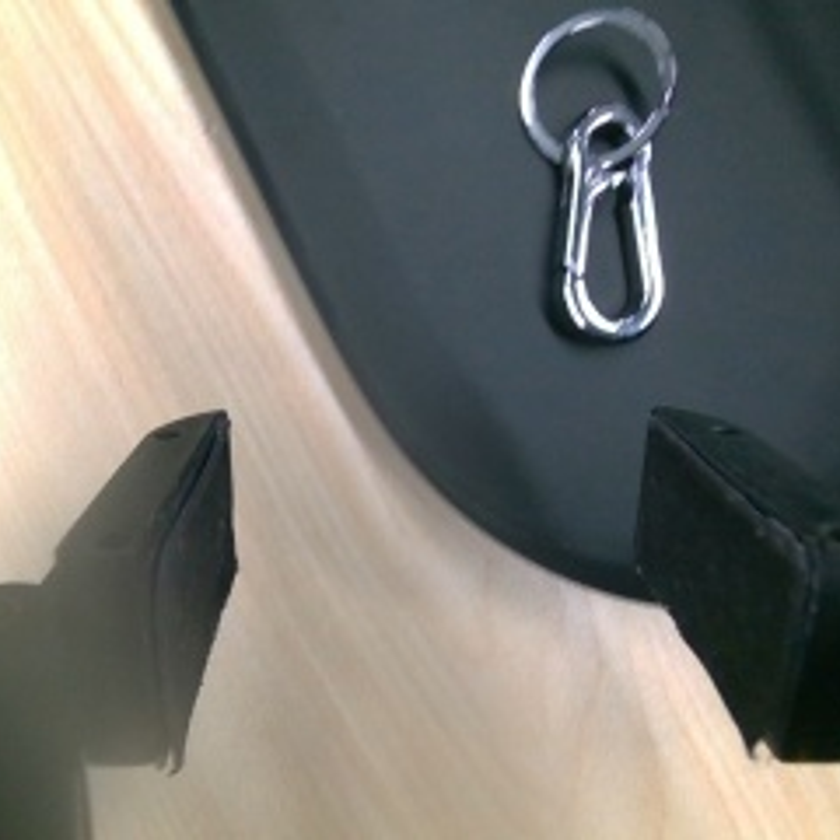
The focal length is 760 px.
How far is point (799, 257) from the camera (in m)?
0.162
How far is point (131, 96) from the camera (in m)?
0.167
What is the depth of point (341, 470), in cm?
16.9
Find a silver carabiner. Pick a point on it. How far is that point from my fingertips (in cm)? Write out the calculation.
Where the fingertips would meet: pixel (430, 463), depth ~ 11.2 cm
Silver carabiner: pixel (596, 176), depth ~ 16.2 cm
Forward = object depth - fingertip depth = 16.2 - 11.2 = 5.0 cm
Right of the fingertips ~ 4.0 cm
Down from the fingertips ~ -5.8 cm
Straight-line distance = sqrt(forward**2 + right**2 + down**2) = sqrt(5.0**2 + 4.0**2 + (-5.8)**2) = 8.6 cm
